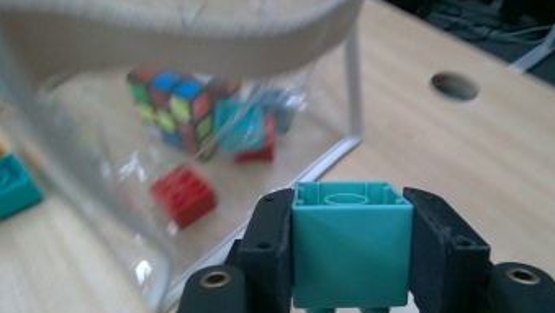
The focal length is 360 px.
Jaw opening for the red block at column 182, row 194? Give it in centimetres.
3.2 centimetres

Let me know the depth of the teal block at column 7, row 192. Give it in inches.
8.8 inches

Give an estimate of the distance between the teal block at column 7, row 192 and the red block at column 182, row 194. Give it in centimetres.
10.8 centimetres

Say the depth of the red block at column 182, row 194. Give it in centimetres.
23.2 centimetres

